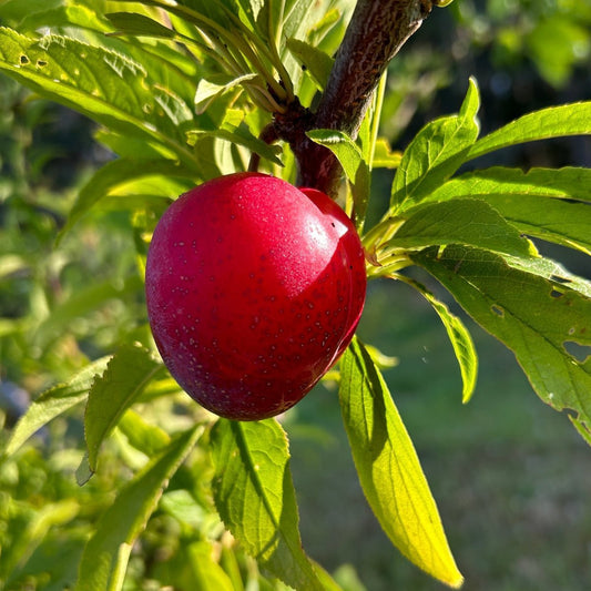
**How far back from the lens is the sunlit leaf located at x=393, y=467?
A) 112.8 cm
B) 237.4 cm
C) 53.6 cm
D) 25.5 cm**
D

**How far back from the lens is the plum fruit located at x=252, y=293?
A) 33.9 cm
B) 21.2 cm**
B

**Looking at the picture, what's the actual width of the sunlit leaf located at x=393, y=467?**
1.5 cm

**Give me the width of the plum fruit located at x=252, y=293, please.
A) 4.9 cm
B) 7.6 cm**
A

